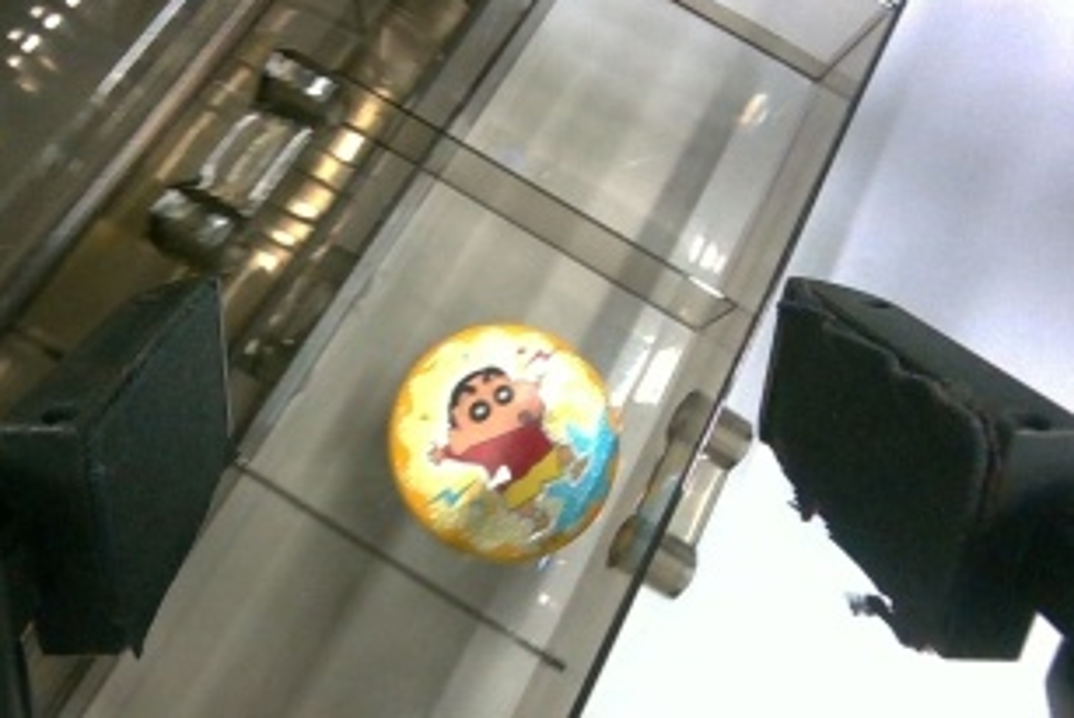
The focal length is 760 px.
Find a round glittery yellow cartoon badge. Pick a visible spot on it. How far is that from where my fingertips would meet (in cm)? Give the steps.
Where the fingertips would meet: pixel (491, 349), depth ≈ 11.4 cm
Round glittery yellow cartoon badge: pixel (502, 418), depth ≈ 14.1 cm
Ahead = object depth - fingertip depth = 14.1 - 11.4 = 2.7 cm
Right of the fingertips ≈ 0.4 cm
Down from the fingertips ≈ 1.5 cm
Distance = sqrt(ahead^2 + right^2 + down^2) = sqrt(2.7^2 + 0.4^2 + 1.5^2) = 3.1 cm
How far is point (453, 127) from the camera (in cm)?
20.3
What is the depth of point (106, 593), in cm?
6.5
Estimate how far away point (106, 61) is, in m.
0.20
